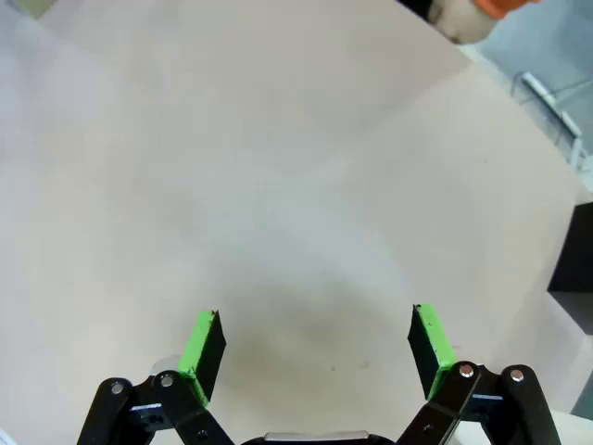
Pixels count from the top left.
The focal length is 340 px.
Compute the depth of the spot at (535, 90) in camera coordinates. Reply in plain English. That's 136.2 cm.
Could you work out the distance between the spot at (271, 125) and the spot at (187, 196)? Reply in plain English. Somewhere around 8.6 cm.
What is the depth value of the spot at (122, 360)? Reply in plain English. 22.8 cm from the camera.
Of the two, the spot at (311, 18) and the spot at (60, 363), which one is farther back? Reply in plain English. the spot at (311, 18)
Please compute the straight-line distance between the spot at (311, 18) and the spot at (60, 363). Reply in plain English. About 38.3 cm.
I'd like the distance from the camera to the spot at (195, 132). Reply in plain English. Around 25.2 cm.
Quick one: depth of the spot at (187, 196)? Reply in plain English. Looks like 24.7 cm.
